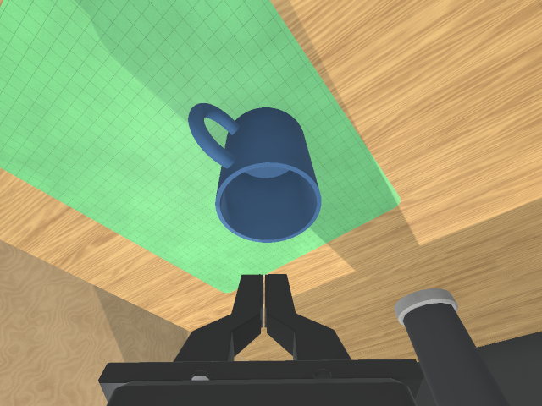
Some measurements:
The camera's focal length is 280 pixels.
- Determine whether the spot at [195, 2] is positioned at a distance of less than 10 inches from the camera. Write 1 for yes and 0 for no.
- 1
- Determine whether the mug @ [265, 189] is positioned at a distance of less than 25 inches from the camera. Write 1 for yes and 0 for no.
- 1
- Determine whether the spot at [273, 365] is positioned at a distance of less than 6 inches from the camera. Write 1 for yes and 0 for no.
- 1
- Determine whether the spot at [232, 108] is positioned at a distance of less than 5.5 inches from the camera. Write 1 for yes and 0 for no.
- 0
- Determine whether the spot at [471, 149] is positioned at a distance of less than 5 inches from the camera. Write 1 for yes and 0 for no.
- 0
